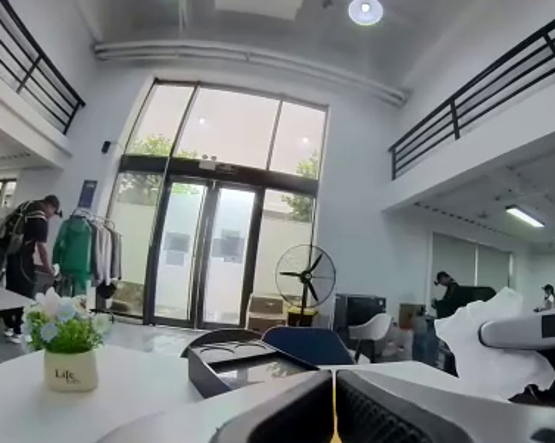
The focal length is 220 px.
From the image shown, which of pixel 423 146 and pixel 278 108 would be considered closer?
pixel 423 146

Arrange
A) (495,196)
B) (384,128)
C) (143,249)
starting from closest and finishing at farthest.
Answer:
(495,196) → (143,249) → (384,128)

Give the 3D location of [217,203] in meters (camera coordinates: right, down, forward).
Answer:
(-0.989, -0.297, 3.778)

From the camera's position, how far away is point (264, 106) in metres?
4.306

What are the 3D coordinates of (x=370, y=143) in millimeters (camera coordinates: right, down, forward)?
(1700, -1558, 3996)

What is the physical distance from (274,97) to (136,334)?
183.05 inches

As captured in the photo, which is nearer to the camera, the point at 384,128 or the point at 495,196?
the point at 495,196

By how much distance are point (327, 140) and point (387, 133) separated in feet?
4.307

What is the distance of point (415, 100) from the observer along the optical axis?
11.300 feet

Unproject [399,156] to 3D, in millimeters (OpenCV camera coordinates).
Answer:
(2192, -1292, 3726)

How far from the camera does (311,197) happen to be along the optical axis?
12.816 ft

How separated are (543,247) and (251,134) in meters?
7.547

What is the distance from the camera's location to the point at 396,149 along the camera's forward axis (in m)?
3.838

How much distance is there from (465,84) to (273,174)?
10.472 feet

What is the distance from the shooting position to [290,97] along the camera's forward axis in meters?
4.363

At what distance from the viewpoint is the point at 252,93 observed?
434.2 cm

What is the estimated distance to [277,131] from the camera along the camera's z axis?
4.180 m

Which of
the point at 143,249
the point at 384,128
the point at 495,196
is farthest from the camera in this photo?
the point at 384,128

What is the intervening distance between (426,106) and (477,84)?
1106 millimetres

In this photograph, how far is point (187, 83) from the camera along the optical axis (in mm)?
4281

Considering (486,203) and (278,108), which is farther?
(278,108)

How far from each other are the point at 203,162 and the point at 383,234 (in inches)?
130.34

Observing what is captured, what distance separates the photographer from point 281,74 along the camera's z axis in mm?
4104
